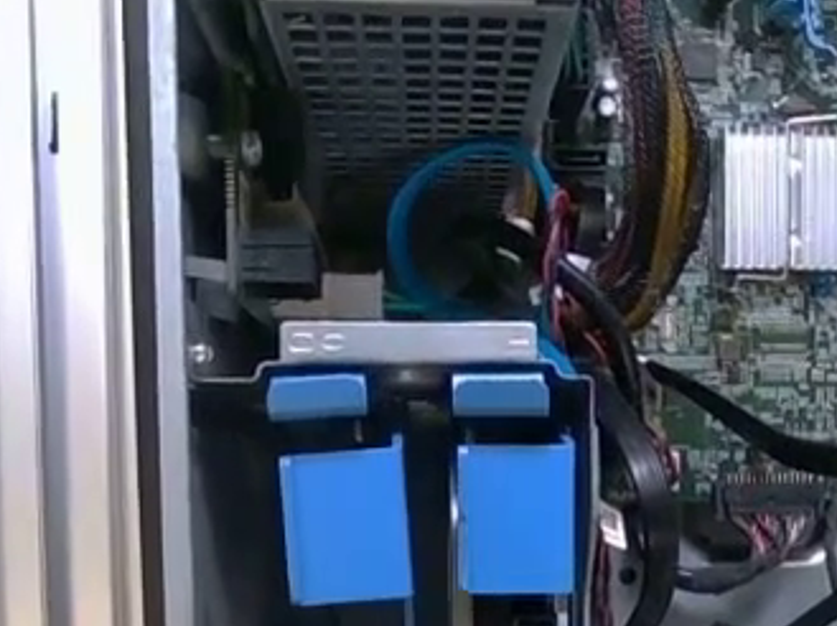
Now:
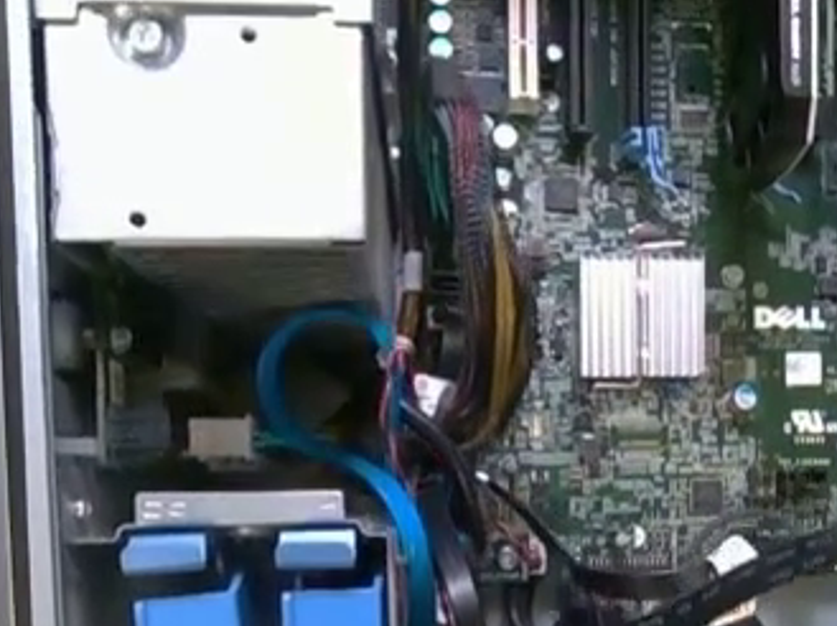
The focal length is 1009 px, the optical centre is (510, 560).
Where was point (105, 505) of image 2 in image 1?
[222, 356]
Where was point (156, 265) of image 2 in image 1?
[301, 50]
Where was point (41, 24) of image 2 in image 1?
out of view
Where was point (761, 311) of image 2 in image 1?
out of view
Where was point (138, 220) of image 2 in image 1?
out of view
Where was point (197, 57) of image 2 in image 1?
out of view
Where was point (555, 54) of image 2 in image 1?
out of view
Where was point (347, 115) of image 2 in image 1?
out of view
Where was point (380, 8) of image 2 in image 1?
out of view
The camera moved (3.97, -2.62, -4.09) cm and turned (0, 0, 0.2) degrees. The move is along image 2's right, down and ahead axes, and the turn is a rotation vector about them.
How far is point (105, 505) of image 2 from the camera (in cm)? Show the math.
Same point in image 1: (222, 356)
Lens distortion: small
With the camera's turn undone = (222, 356) rotated by (0, 0, -0.2) degrees = (221, 357)
Disparity in y = 357 - 505 = -148 px
Pixels from centre = 357 - 560 = -203 px
Depth = (focal length · move down - pixels from centre · move ahead) / disparity = (1009 · (-2.62) - (-203) · (-4.09)) / (-148) = (-2643.58 - 830.27) / (-148) = -3473.85 / (-148) = 23.5 cm
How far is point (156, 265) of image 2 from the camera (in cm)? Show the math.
Same point in image 1: (301, 50)
Lens distortion: small
With the camera's turn undone = (301, 50) rotated by (0, 0, -0.2) degrees = (299, 51)
Disparity in y = 51 - 265 = -214 px
Pixels from centre = 51 - 560 = -509 px
Depth = (focal length · move down - pixels from centre · move ahead) / disparity = (1009 · (-2.62) - (-509) · (-4.09)) / (-214) = (-2643.58 - 2081.81) / (-214) = -4725.39 / (-214) = 22.1 cm
